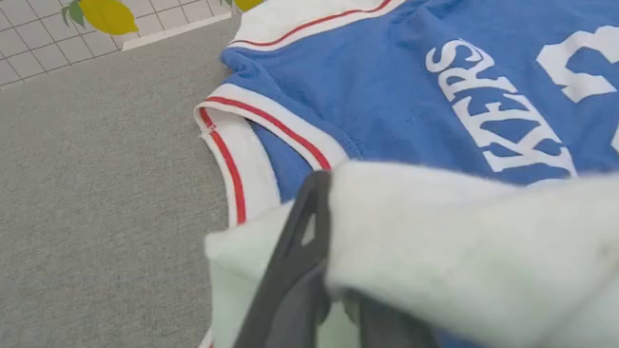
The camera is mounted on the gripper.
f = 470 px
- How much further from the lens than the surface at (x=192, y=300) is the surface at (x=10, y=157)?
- 11.7 cm
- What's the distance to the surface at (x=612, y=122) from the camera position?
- 22.7 cm
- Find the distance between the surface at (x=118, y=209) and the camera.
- 26.8 cm
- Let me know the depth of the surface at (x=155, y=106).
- 33.2 cm
